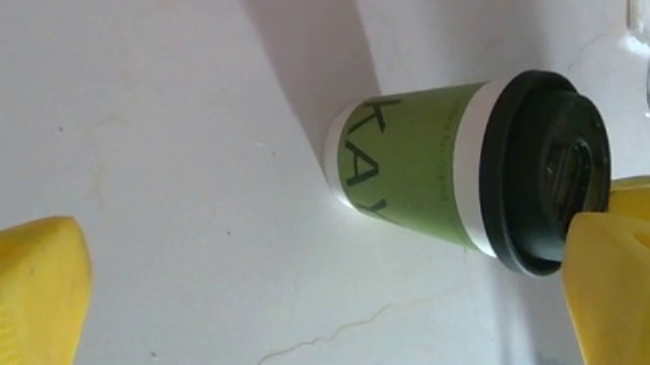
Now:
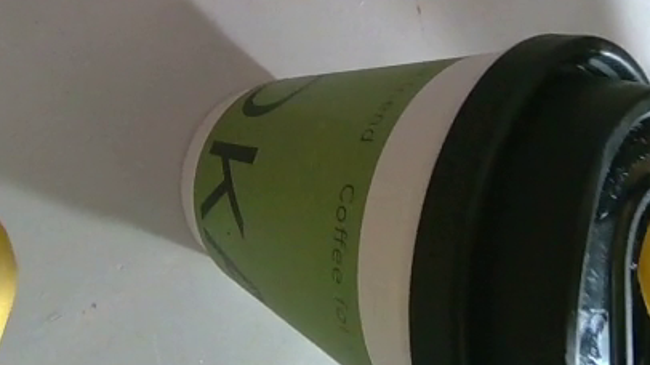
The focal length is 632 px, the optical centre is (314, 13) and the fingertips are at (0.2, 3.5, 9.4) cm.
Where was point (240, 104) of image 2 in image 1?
[363, 105]
